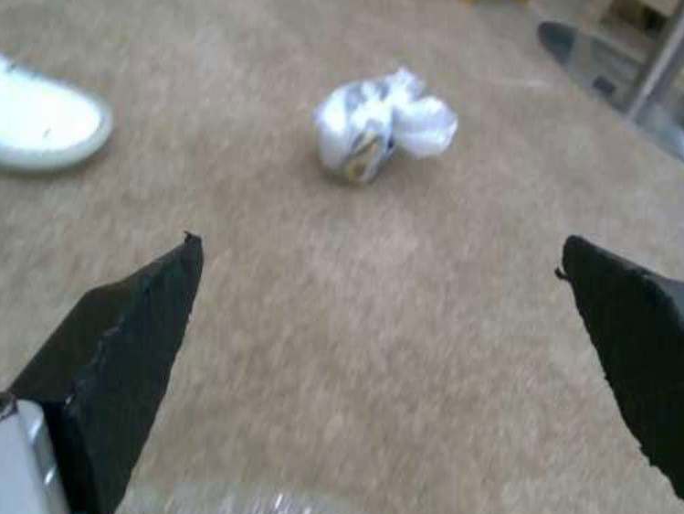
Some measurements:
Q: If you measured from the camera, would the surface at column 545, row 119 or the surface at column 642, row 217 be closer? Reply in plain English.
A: The surface at column 642, row 217 is closest.
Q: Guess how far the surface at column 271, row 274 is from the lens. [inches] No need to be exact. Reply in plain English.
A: 14 in or so.
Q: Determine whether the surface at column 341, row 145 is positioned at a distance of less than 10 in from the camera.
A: No
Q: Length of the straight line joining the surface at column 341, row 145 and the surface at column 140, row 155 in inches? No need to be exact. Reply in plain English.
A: Approximately 7 in.
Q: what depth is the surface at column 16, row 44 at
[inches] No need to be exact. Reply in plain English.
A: The surface at column 16, row 44 sits about 16 in away.
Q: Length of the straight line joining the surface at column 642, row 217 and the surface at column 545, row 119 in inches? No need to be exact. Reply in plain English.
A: Around 8 in, point to point.
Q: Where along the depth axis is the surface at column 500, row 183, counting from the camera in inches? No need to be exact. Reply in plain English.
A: Close to 22 in.
